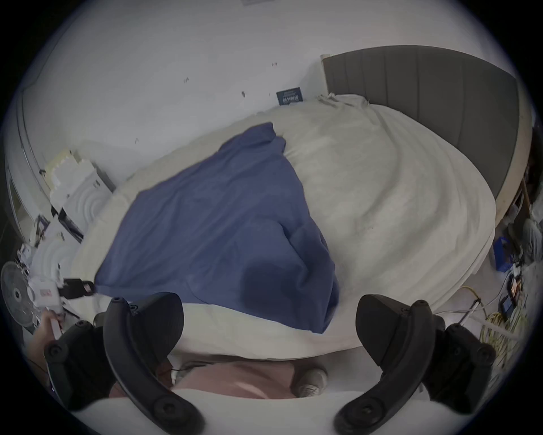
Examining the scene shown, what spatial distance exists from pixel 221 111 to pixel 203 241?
1.088 metres

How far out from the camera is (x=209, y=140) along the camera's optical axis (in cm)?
76.3

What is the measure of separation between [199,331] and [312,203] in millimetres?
267

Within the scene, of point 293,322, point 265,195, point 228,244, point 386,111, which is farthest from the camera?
point 386,111

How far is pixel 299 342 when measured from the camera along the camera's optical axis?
0.479 feet

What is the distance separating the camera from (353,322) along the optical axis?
5.54 inches

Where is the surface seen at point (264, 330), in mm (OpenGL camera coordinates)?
(-9, -134, -161)

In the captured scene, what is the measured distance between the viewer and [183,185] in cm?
43.3

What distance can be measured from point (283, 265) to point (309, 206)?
118mm

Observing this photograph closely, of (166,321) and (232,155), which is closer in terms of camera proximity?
(166,321)

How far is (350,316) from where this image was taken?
14.4 cm

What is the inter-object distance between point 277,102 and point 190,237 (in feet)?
3.665

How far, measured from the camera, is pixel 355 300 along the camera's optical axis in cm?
15.1

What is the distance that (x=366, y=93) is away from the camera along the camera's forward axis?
480 mm

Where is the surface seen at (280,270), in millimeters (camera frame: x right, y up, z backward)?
(10, -61, -182)

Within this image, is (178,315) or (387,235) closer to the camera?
(178,315)

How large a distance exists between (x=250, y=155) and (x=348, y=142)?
0.860 ft

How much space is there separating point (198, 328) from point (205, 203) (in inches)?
9.73

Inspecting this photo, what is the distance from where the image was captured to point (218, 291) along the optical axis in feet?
0.646

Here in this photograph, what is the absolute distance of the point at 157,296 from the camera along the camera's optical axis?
0.208 feet

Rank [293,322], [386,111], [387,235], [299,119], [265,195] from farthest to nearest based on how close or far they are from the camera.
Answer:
[299,119] → [386,111] → [265,195] → [387,235] → [293,322]

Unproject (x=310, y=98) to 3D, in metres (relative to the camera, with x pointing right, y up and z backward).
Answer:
(0.288, 0.880, -0.953)

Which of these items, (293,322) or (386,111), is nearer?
(293,322)
